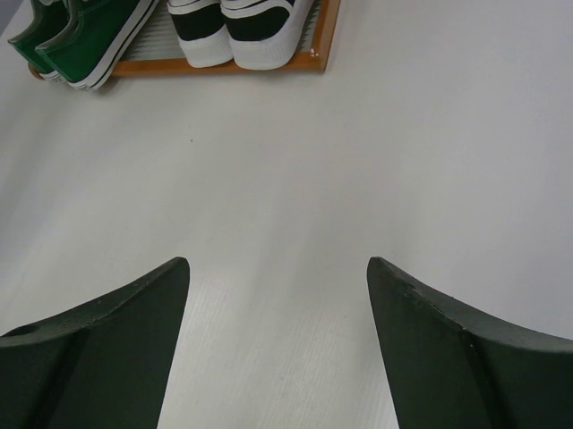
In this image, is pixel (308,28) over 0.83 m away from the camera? nope
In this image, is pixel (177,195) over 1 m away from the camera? nope
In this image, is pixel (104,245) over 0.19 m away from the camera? yep
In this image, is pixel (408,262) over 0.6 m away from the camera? nope
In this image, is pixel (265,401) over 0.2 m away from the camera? yep
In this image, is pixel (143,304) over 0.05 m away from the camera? yep
